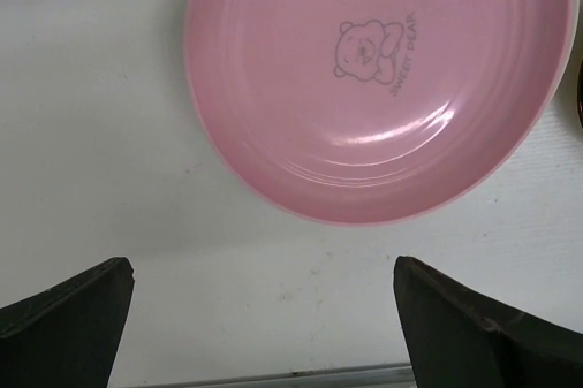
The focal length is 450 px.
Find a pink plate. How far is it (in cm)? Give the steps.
Pixel: (370, 71)
Edge pixels: (189, 79), (559, 79)
Size in pixels = 559 - 189 = 370 px
Physical size ~ 19.9 cm
Distance from the camera = focal length * physical size / size in pixels = 450 * 19.9 / 370 = 24.2 cm
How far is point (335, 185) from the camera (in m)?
0.285
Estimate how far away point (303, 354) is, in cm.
39.5
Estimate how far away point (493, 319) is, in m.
0.089
